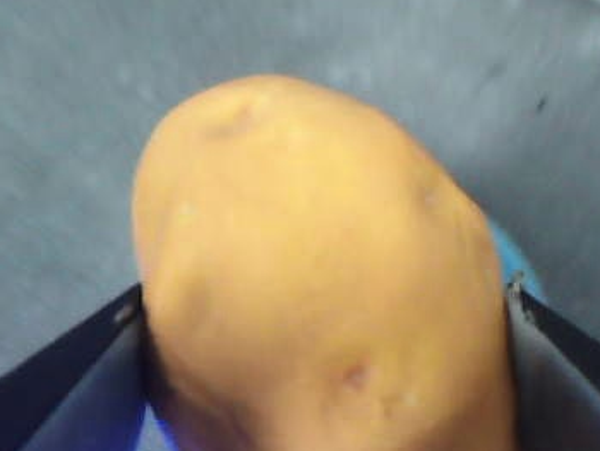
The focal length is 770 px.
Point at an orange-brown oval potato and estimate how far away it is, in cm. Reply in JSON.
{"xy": [321, 275], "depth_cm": 10.5}
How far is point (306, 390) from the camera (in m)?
0.101
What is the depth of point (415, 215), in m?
0.113
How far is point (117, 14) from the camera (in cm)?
34.2
